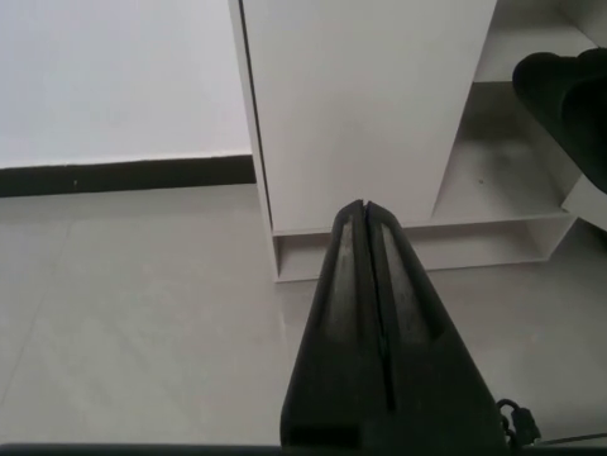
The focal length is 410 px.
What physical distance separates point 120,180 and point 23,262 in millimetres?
197

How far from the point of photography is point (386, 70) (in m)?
0.392

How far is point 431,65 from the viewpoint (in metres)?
0.390

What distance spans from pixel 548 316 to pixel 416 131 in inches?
15.99

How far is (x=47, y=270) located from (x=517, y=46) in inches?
29.79

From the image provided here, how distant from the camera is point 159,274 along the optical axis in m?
0.671

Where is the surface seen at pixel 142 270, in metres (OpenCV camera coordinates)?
(-0.256, 0.068, 0.676)

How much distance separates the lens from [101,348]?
0.602 m

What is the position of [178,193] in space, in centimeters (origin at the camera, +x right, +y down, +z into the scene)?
(-22.4, -6.2, 76.5)

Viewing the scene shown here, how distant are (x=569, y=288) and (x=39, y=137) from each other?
0.896 metres

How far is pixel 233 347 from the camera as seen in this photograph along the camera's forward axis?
0.600 m

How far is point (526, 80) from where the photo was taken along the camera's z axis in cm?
37.6

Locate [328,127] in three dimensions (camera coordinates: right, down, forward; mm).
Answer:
(27, -105, 435)

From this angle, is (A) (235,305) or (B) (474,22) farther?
(A) (235,305)

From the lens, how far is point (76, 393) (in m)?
0.566

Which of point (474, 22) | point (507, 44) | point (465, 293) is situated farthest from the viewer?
point (465, 293)

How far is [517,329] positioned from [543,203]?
199mm

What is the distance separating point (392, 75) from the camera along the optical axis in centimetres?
39.7

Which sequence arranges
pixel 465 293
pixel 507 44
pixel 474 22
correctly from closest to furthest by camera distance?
pixel 474 22 → pixel 507 44 → pixel 465 293

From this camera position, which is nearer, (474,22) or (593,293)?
(474,22)

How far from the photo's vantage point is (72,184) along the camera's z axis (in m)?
0.733

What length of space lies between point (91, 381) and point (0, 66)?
45.3 centimetres
